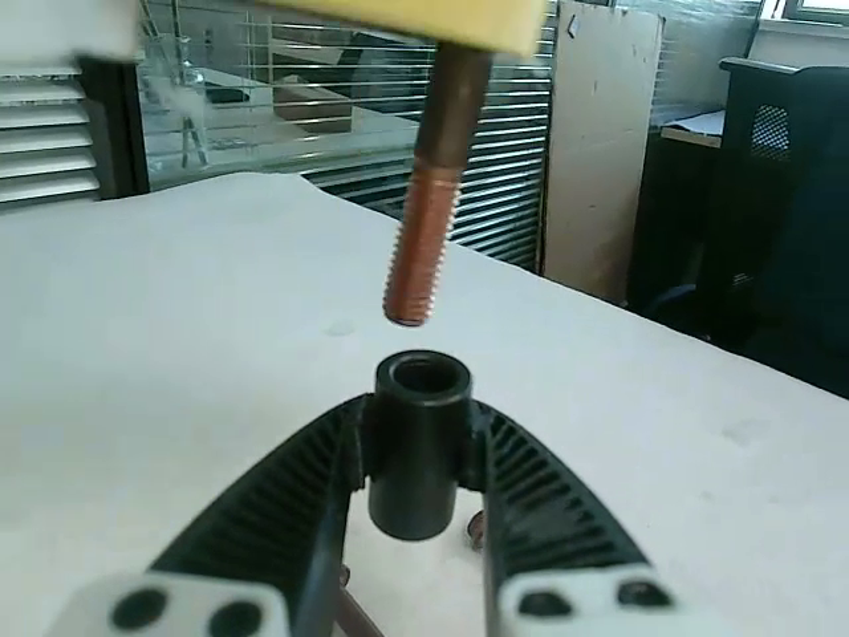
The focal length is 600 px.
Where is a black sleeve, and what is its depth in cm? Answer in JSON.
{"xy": [422, 398], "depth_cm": 11.5}
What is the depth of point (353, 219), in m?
0.652
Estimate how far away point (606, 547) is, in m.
0.087
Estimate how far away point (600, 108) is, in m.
1.409
